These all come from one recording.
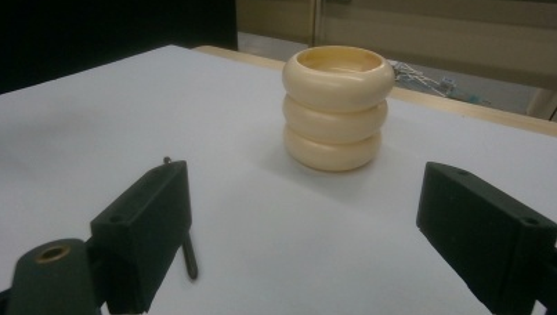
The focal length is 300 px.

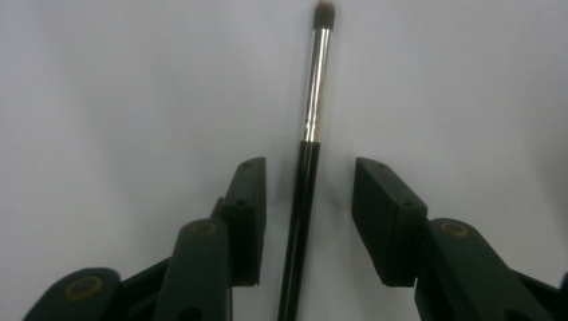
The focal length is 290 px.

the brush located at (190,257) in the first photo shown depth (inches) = 9
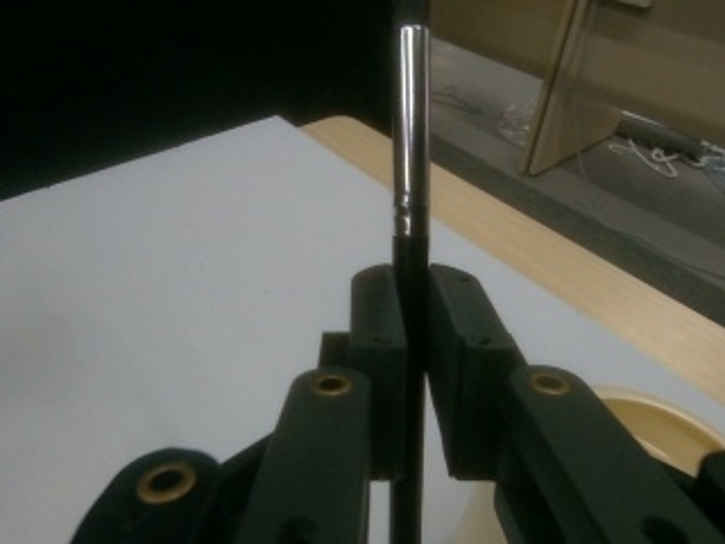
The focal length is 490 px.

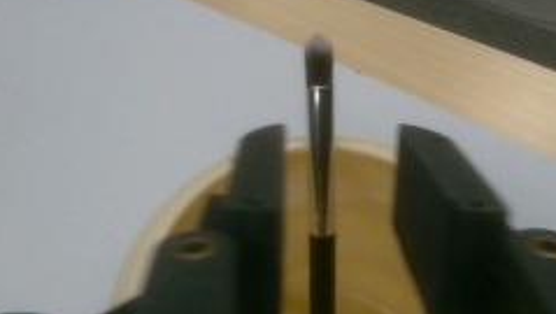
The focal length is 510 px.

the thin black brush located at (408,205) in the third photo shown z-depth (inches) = 4
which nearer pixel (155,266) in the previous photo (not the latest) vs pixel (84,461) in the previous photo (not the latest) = pixel (84,461) in the previous photo (not the latest)
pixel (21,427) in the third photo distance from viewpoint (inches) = 11
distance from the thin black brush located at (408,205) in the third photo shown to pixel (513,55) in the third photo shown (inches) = 69
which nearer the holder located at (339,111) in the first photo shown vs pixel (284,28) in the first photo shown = holder located at (339,111) in the first photo shown
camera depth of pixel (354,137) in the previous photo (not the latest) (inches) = 23
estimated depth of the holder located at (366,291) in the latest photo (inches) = 7
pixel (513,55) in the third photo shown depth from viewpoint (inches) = 64
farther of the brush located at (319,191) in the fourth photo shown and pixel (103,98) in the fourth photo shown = pixel (103,98) in the fourth photo shown
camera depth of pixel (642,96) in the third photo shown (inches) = 55
